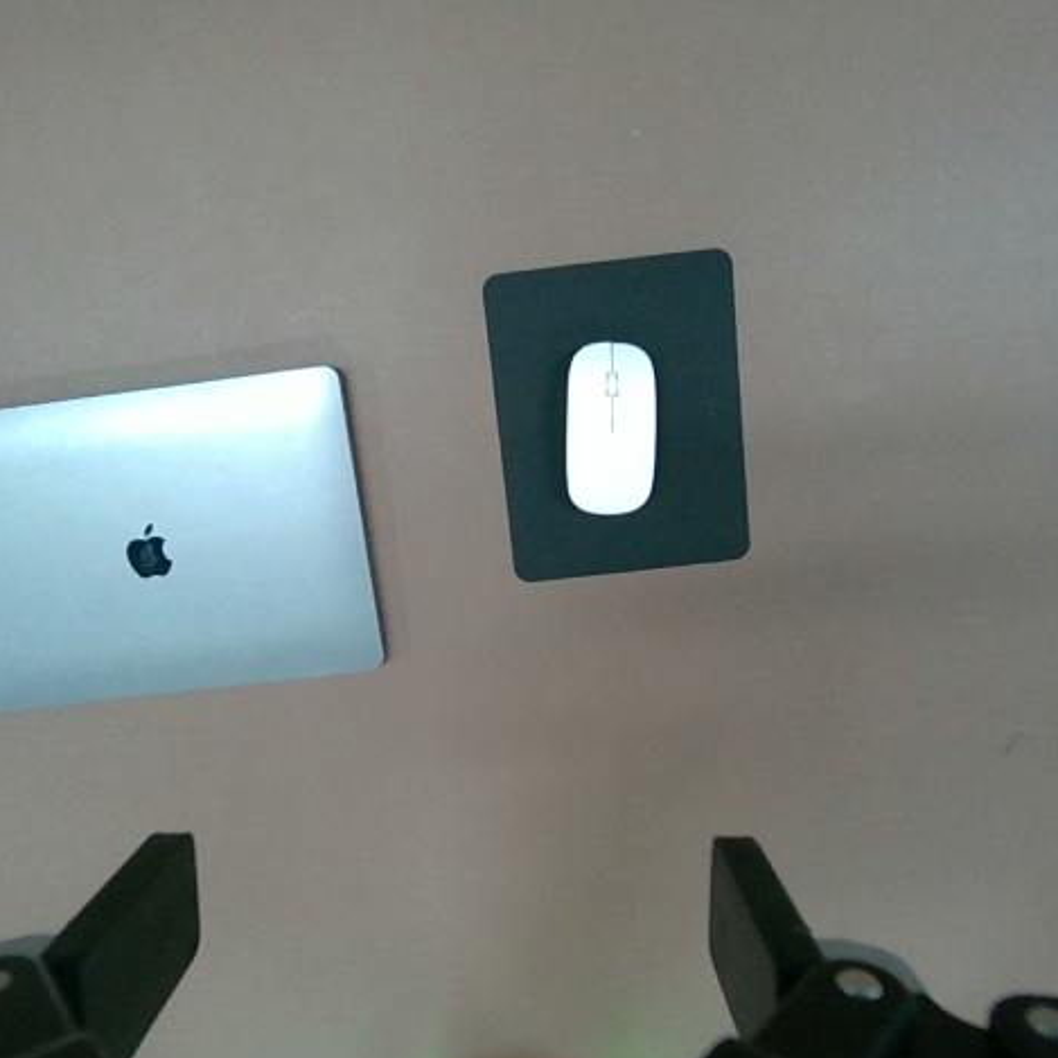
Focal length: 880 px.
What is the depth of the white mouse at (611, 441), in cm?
57.6
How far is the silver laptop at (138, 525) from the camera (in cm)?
61.9
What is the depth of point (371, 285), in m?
0.577
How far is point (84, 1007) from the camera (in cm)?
11.2
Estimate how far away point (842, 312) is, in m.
0.579
